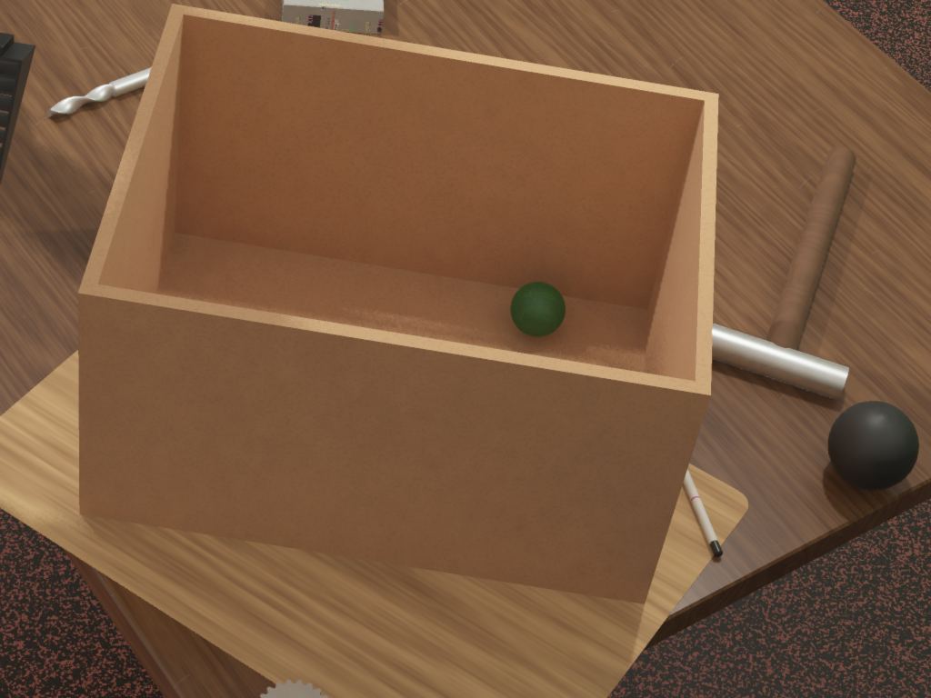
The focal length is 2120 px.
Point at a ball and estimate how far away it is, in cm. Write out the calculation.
Pixel: (537, 309)
Edge pixels: (518, 328), (557, 289)
Size in pixels = √((557 - 518)² + (328 - 289)²) = 55 px
Actual size ≈ 4.2 cm
Distance = focal length × actual size / size in pixels = 2120 × 4.2 / 55 = 161.9 cm
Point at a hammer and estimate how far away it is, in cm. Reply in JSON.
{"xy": [797, 298], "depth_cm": 168.3}
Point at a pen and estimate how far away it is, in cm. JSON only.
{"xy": [702, 515], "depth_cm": 153.9}
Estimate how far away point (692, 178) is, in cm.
152.5
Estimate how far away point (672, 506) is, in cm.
140.7
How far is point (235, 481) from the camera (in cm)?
143.3
